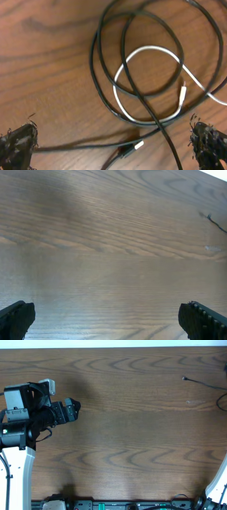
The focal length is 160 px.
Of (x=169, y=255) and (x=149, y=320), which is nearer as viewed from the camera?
(x=149, y=320)

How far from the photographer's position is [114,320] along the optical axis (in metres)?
0.36

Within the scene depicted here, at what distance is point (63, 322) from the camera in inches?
12.45

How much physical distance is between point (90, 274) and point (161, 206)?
0.30m

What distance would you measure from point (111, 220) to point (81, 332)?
0.870ft

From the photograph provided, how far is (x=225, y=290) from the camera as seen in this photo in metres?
0.56

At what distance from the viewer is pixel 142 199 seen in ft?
1.52

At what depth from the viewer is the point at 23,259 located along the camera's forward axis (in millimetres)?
304

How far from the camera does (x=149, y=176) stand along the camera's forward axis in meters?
0.49

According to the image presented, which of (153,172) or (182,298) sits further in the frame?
(153,172)

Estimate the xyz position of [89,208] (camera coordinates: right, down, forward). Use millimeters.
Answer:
(-57, -111, 386)

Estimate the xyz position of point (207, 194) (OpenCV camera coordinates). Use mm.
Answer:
(351, -225, 610)

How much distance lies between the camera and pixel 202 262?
0.53m

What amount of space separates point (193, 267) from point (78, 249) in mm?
360

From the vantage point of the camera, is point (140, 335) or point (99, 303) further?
point (140, 335)

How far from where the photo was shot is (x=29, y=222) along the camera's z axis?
0.32 meters

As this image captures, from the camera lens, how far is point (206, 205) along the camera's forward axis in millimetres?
595

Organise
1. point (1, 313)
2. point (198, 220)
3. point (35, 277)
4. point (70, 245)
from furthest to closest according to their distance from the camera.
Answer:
1. point (198, 220)
2. point (70, 245)
3. point (35, 277)
4. point (1, 313)

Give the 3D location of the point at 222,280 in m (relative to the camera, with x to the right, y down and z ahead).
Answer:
(0.366, 0.088, 0.556)

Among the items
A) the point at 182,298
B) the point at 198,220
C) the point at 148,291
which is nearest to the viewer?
the point at 148,291

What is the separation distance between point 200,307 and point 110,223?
34.1 cm

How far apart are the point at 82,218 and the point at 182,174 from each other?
41.4 cm

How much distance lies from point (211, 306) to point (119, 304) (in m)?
0.32
